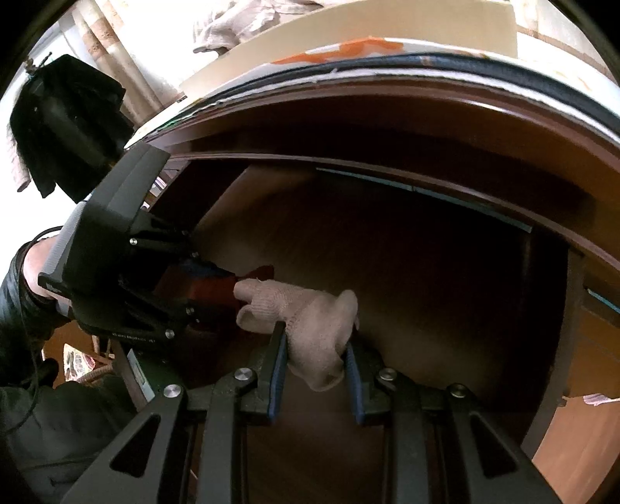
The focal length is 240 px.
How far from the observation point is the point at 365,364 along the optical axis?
0.085 metres

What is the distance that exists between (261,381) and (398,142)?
3.62 inches

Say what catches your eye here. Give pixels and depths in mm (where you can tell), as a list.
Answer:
- red underwear (211, 289): 167 mm
- cardboard sheet (368, 23)
- black bag (65, 124)
- beige rolled underwear (310, 310): 111 mm
- dark sleeve (23, 310)

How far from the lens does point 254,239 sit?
0.747ft

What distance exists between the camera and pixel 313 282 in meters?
0.182

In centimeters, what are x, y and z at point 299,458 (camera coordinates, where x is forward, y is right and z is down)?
(12.0, -0.8, 12.5)

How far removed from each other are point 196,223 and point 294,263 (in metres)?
0.168

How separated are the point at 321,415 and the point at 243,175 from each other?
29.0 cm

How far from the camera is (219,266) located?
22.9 centimetres

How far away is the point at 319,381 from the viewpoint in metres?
0.100

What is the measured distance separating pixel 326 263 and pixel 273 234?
6.4cm

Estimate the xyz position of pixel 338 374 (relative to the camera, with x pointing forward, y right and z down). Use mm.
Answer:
(100, 12, 48)

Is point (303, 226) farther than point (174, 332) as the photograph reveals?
Yes

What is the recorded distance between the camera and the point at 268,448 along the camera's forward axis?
0.129 meters

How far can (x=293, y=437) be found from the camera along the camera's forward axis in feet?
0.423

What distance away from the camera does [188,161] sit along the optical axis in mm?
240

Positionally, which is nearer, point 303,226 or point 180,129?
point 180,129
